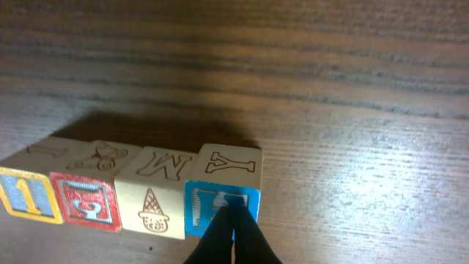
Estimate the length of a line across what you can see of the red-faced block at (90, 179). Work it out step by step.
Physical span ≈ 4.0 cm
Opposite edges: (80, 223), (100, 141)
Span in the image = √((100 - 80)² + (223 - 141)²) = 84 px
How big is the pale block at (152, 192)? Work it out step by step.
Physical span ≈ 3.9 cm
Opposite edges: (146, 232), (159, 148)
Span in the image = √((159 - 146)² + (232 - 148)²) = 85 px
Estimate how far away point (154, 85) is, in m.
0.112
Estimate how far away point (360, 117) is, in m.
0.105
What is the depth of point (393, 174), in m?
0.113
